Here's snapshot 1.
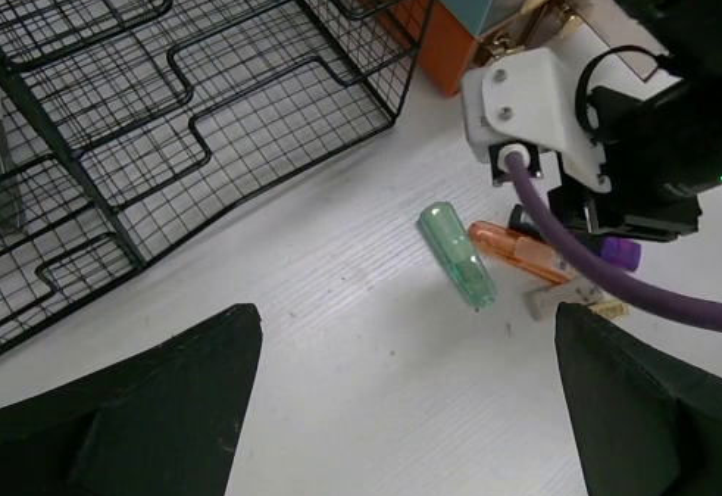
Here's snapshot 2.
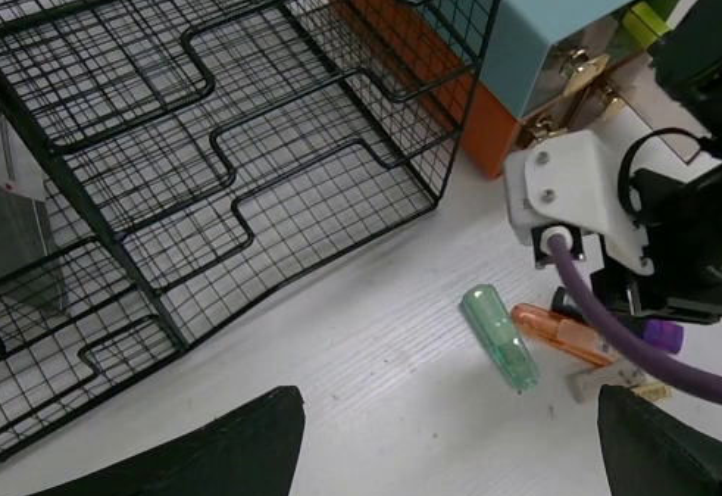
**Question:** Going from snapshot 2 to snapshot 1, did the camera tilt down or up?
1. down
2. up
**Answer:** 1. down

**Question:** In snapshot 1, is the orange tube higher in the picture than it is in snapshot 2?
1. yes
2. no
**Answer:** 1. yes

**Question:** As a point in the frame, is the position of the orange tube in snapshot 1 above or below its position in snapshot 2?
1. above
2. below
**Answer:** 1. above

